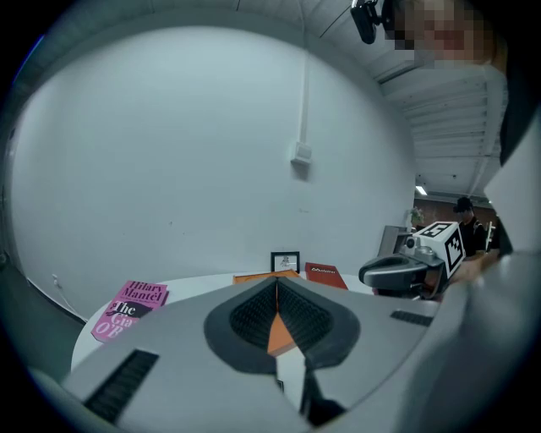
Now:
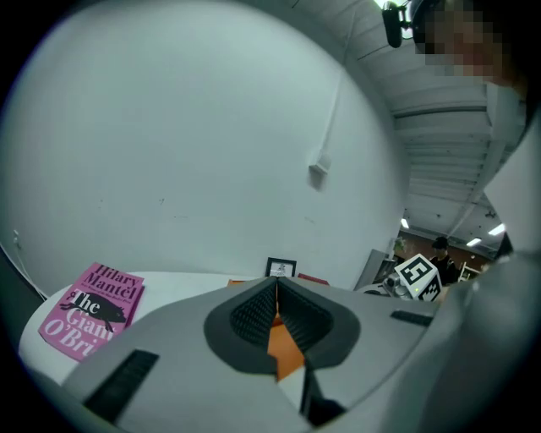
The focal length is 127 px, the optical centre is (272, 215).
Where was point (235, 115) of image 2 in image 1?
[210, 136]
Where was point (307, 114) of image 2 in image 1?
[277, 112]
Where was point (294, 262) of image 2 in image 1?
[297, 253]
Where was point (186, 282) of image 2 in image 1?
[201, 283]
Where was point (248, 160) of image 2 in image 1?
[231, 172]
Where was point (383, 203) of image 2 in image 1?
[386, 176]
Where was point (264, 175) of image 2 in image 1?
[248, 181]
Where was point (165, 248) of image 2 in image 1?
[181, 259]
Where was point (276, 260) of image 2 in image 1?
[279, 253]
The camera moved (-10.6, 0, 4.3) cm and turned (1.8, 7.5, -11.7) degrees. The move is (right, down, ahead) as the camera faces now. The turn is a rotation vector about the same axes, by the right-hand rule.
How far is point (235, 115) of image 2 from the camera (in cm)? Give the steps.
Same point in image 1: (210, 136)
Lens distortion: too large to triangulate
Depth: about 37.1 cm
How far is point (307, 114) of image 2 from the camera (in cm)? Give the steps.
Same point in image 1: (277, 112)
Lens distortion: too large to triangulate
Depth: about 47.9 cm
